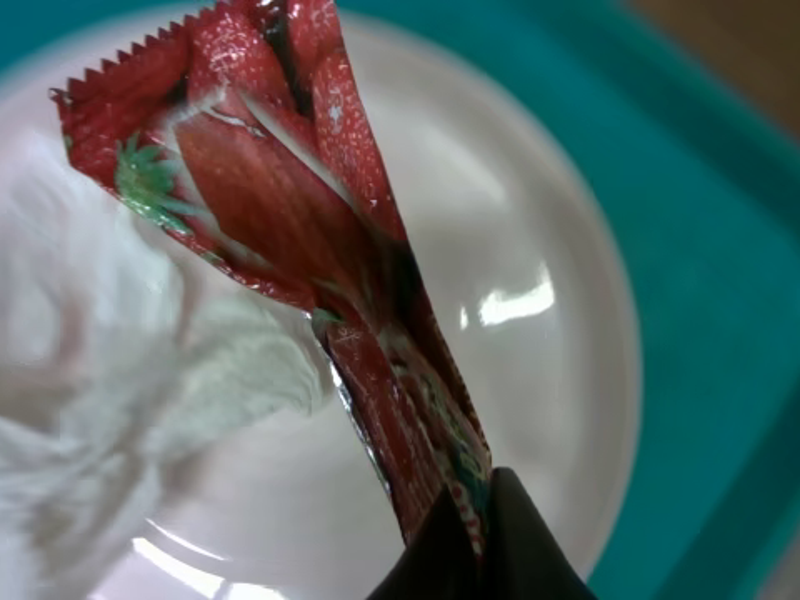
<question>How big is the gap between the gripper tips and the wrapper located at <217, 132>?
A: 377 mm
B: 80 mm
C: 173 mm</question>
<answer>B</answer>
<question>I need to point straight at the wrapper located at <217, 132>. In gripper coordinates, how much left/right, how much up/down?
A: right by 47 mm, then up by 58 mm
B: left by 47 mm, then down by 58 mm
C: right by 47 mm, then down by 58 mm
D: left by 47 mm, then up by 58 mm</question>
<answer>D</answer>
